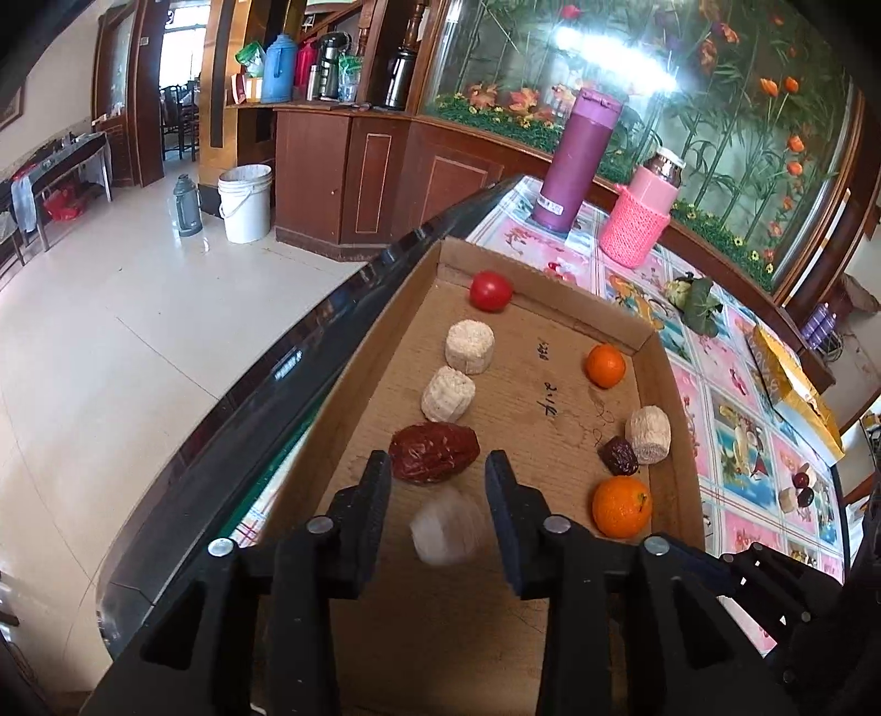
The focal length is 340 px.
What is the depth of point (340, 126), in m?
1.04
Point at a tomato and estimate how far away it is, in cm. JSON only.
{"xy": [490, 292], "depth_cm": 24.7}
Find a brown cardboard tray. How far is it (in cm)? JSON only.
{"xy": [429, 640], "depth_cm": 11.1}
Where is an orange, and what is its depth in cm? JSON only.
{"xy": [622, 500], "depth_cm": 14.6}
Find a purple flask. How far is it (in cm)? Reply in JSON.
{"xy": [594, 115], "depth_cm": 30.1}
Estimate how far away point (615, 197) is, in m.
1.02
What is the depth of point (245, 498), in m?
0.14
